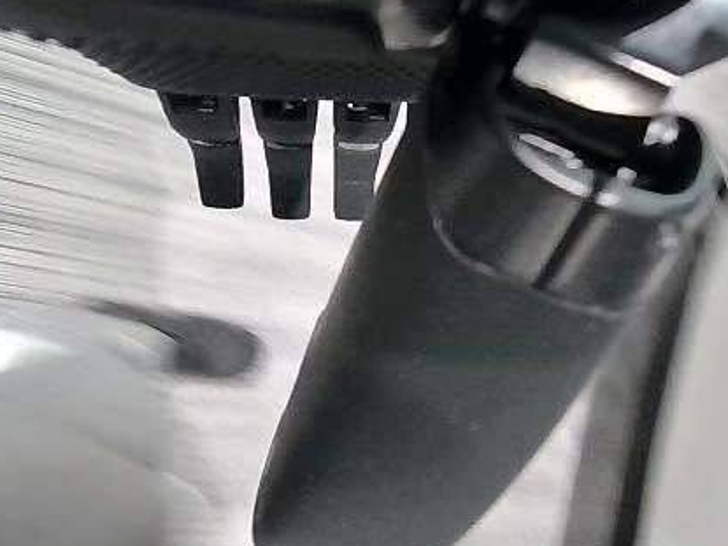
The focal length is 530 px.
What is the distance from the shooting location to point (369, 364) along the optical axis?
5.7 centimetres

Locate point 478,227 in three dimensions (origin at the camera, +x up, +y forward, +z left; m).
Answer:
(0.004, 0.052, -0.011)

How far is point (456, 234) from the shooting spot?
0.173 ft

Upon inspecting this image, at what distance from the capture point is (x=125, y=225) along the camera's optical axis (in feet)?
1.68

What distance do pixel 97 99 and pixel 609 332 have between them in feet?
1.82

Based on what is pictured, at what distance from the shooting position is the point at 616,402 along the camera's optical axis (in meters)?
0.73

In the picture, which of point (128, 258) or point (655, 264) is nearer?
point (655, 264)

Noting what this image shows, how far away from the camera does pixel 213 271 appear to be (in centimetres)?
54.0

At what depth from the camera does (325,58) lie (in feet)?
0.20

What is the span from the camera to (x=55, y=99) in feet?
1.61

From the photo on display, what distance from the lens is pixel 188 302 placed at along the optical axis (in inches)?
20.93

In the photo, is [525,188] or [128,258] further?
[128,258]

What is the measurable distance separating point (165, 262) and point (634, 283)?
1.711 ft

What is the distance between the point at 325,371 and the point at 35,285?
0.52 m

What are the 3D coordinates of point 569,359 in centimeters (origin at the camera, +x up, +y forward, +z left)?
(-0.9, 5.7, -2.1)

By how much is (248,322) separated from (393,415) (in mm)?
512

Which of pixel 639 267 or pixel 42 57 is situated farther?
pixel 42 57

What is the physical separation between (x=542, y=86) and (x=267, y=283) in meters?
0.52

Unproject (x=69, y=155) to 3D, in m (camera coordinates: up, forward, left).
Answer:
(0.112, 0.495, 0.281)

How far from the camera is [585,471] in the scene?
717 millimetres

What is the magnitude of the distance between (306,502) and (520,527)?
71.1 cm
